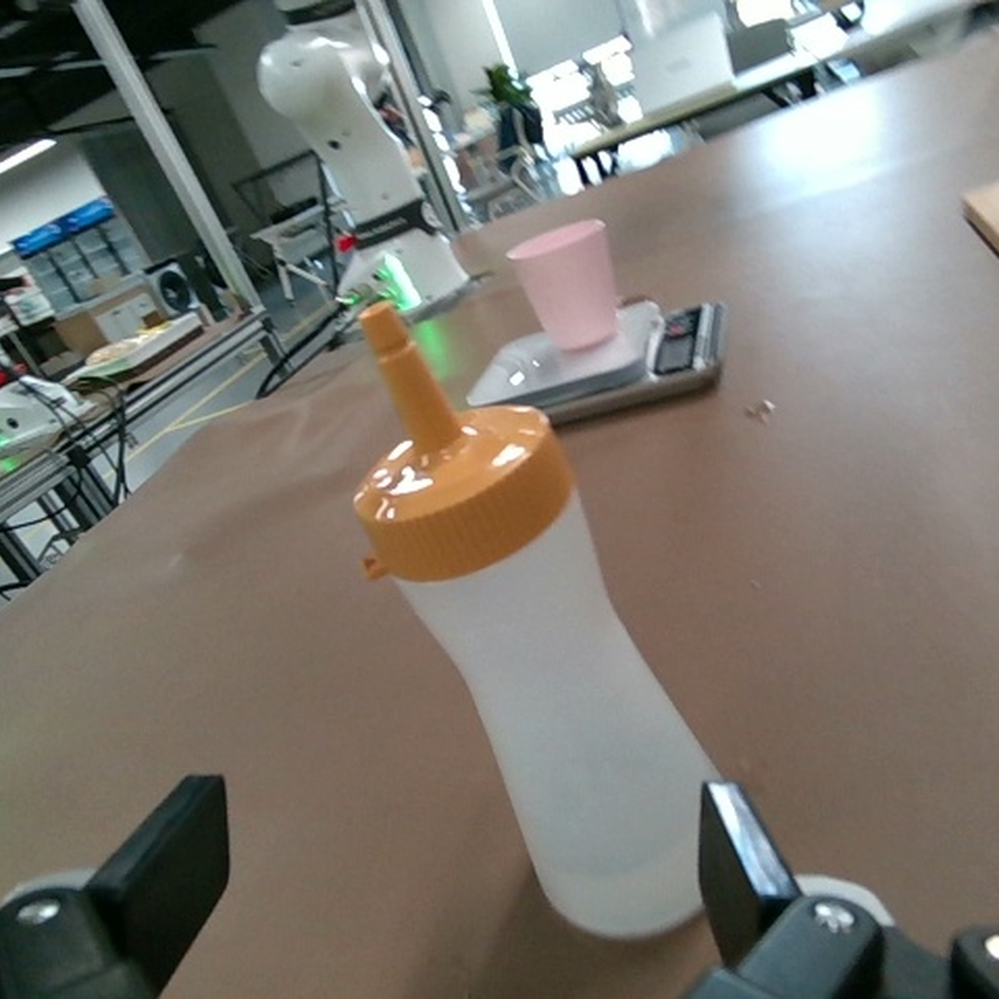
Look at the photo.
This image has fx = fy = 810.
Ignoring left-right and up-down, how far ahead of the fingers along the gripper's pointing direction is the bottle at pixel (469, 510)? Approx. 0.022 m.
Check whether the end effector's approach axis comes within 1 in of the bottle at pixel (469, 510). No.
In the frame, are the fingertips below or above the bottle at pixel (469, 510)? Below.
